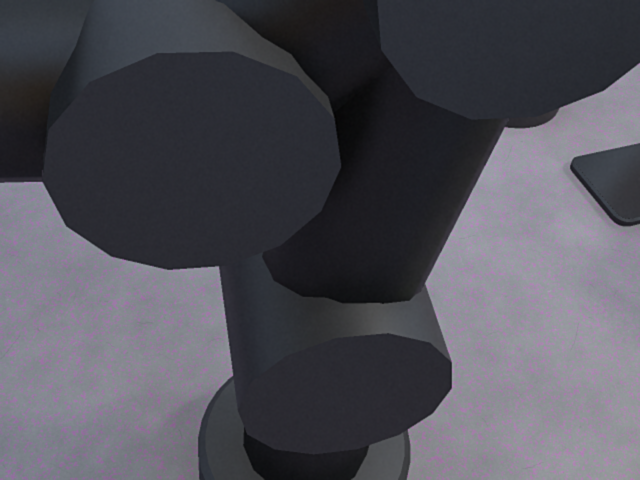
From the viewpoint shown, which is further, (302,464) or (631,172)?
(631,172)

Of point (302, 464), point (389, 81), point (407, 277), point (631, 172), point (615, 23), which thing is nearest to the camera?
point (615, 23)

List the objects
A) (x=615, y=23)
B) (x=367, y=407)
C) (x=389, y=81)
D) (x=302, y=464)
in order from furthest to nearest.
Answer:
(x=302, y=464), (x=367, y=407), (x=389, y=81), (x=615, y=23)

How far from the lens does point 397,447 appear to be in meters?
0.45

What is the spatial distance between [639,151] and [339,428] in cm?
44.5

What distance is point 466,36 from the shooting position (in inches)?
8.33

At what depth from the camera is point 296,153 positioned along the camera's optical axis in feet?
0.82

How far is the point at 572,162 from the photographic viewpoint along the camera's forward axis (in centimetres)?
66.8

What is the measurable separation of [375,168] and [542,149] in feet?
1.49

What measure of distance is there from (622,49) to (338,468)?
0.26 metres

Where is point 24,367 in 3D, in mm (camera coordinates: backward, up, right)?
(-503, -77, -178)

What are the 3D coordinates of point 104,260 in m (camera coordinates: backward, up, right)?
(-0.565, -0.014, -0.146)

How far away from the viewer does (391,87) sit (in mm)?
247

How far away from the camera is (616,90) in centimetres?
75.2

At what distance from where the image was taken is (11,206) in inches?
23.26

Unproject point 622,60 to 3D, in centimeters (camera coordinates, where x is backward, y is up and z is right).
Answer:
(-22.7, 4.9, 8.2)

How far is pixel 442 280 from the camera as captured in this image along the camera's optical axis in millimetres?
580

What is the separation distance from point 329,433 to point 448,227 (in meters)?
0.11

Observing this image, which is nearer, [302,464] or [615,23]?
[615,23]

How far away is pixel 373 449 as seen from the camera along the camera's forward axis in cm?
44.8

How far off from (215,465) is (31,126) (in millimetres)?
246

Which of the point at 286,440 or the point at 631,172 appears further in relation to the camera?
the point at 631,172

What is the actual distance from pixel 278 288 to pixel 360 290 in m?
0.04
